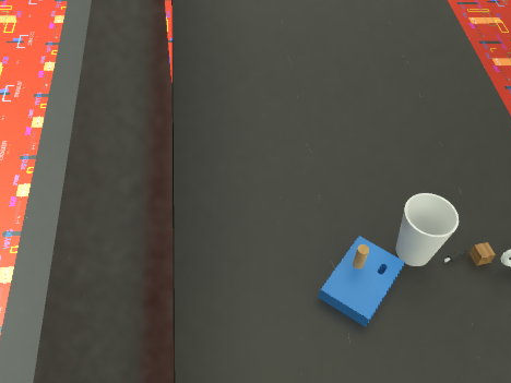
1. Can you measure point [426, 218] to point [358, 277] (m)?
0.144
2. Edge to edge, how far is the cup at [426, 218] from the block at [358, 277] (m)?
0.012
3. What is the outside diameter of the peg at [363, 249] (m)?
0.016
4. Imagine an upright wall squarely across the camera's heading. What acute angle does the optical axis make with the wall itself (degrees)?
39
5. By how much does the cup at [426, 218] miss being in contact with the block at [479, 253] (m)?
0.059
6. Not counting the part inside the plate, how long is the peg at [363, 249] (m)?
0.040
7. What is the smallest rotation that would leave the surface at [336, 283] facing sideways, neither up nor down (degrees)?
90
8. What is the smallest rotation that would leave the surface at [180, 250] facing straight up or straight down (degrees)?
0
